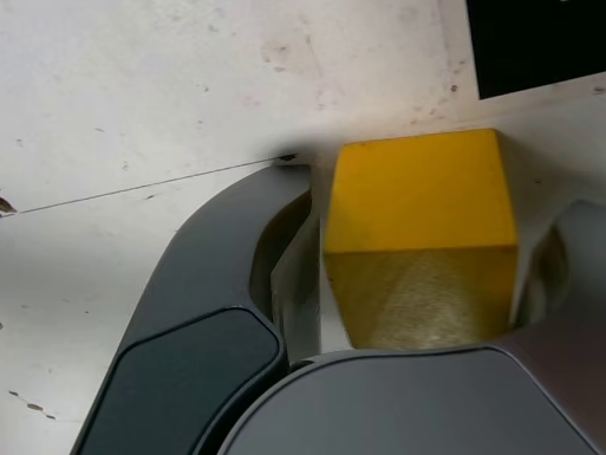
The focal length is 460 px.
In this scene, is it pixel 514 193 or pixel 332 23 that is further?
pixel 514 193

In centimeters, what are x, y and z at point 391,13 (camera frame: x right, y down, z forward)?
(1.9, -4.6, 9.9)

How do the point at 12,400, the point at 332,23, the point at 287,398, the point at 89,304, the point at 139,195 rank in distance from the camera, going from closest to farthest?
1. the point at 287,398
2. the point at 332,23
3. the point at 139,195
4. the point at 89,304
5. the point at 12,400

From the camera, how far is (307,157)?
5.12 inches

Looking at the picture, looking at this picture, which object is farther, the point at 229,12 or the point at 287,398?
the point at 229,12

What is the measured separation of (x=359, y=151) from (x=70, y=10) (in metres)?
0.078

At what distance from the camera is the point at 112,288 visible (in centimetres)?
19.5

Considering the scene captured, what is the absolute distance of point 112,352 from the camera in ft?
0.789

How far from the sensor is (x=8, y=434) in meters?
0.383

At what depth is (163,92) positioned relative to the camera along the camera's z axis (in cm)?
12.2

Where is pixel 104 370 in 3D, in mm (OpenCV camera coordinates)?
(-112, 81, 259)

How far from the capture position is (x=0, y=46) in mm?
119

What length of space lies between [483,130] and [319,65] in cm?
4.3

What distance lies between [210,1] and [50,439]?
0.400 metres

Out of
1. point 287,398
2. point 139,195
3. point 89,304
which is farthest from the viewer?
point 89,304

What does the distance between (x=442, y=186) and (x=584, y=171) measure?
0.045 metres

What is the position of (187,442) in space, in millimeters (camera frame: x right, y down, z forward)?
(-15, 28, 59)

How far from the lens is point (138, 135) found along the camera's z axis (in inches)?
5.24

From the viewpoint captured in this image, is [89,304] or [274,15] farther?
[89,304]

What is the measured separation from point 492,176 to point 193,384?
76 mm

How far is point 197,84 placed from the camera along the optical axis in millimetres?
118

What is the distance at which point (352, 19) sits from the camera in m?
0.101

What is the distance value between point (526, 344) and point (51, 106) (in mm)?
133
